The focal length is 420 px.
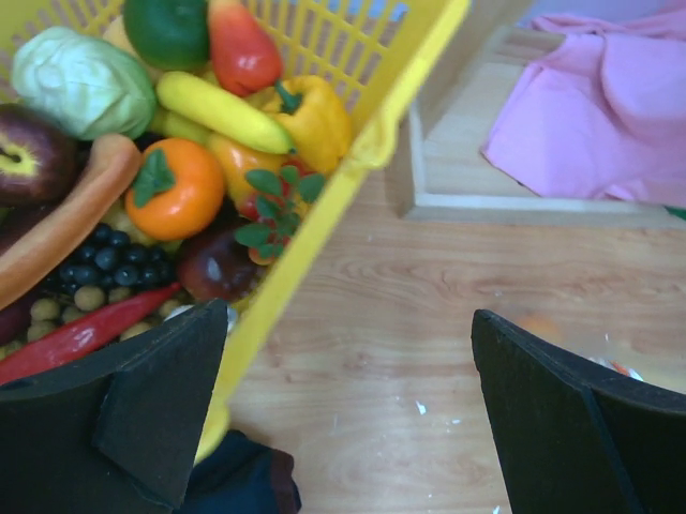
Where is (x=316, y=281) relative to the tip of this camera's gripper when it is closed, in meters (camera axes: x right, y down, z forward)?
(-0.035, 0.003, 0.302)

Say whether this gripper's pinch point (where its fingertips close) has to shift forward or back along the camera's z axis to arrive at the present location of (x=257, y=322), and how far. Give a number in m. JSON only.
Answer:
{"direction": "forward", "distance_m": 0.054}

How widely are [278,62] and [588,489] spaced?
37.3 centimetres

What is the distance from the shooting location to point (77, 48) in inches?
12.17

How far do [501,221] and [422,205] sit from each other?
0.403ft

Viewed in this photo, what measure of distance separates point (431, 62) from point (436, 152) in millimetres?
267

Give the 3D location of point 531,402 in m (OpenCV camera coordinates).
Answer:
(0.043, 0.034, 0.099)

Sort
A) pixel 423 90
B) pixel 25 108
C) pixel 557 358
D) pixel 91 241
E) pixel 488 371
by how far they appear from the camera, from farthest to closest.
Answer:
pixel 423 90, pixel 91 241, pixel 25 108, pixel 488 371, pixel 557 358

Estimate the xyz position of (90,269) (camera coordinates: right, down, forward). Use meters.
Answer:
(-0.205, 0.007, 0.328)

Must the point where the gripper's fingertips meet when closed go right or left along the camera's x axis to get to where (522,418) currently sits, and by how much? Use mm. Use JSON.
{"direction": "right", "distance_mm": 44}

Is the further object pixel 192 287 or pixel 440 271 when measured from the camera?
pixel 440 271

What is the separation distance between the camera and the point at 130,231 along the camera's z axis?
359 millimetres

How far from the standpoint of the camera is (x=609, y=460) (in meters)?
0.069

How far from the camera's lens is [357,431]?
0.428m

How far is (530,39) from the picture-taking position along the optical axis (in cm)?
51.9

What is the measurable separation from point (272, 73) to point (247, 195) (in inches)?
4.24

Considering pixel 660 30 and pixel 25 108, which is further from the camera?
pixel 660 30

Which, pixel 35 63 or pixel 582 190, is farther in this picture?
pixel 582 190

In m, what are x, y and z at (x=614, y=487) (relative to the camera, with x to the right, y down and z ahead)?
(0.044, 0.038, 0.069)

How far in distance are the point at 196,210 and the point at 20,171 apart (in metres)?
0.117

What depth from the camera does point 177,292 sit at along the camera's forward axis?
371 mm

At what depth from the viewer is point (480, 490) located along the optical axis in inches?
17.30

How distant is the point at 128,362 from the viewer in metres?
0.088

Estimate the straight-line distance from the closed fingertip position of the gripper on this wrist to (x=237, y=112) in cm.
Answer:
25.4

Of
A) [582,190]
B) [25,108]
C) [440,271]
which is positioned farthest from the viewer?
[582,190]

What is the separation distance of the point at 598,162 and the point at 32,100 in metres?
0.607

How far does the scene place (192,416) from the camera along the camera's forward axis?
11.9 cm
